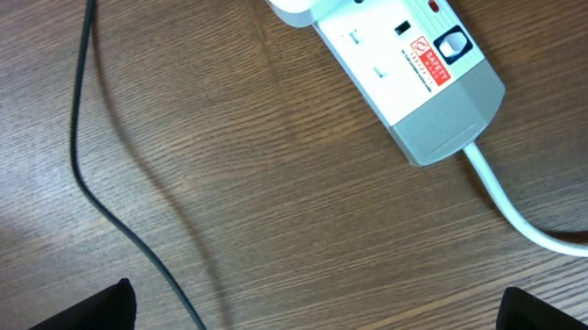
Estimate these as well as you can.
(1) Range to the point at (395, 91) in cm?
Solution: 20.0
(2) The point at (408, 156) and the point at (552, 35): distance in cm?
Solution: 11.3
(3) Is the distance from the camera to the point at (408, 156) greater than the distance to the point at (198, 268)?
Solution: no
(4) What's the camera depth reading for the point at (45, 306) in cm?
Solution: 26.1
